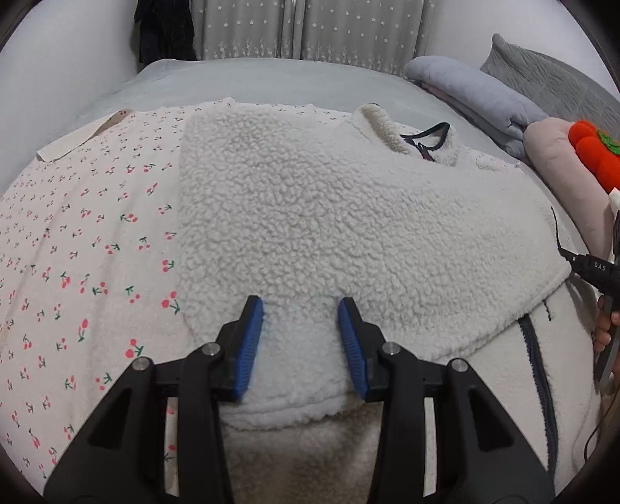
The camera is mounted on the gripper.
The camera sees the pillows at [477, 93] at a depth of 53.6 centimeters.
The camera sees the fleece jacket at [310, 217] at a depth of 13.2 centimeters.
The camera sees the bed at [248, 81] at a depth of 52.1 centimeters.
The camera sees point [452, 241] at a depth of 13.3 centimeters.
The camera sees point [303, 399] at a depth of 8.3 centimeters.
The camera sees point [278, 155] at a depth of 14.7 centimeters.
